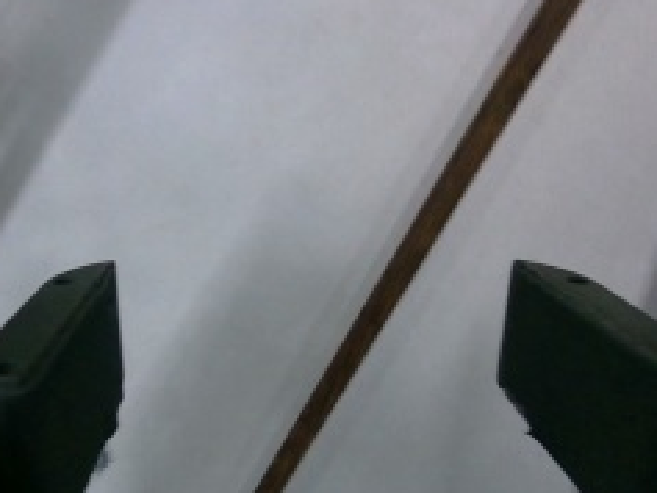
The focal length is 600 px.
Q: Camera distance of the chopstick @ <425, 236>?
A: Close to 140 mm.
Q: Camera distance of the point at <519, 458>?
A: Close to 143 mm.
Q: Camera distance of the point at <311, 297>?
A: Close to 140 mm.
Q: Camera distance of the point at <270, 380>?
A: Close to 140 mm.
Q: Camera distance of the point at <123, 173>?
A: Close to 137 mm.
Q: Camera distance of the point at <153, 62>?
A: Close to 137 mm.
